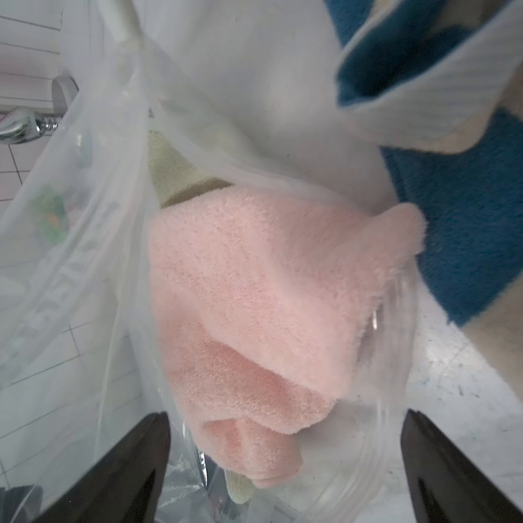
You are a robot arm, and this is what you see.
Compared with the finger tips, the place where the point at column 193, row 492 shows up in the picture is lower.
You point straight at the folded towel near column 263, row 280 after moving 0.015 meters to the left and 0.009 meters up.
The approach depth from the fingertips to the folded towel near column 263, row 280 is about 0.075 meters.
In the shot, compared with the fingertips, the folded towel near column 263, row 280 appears higher.
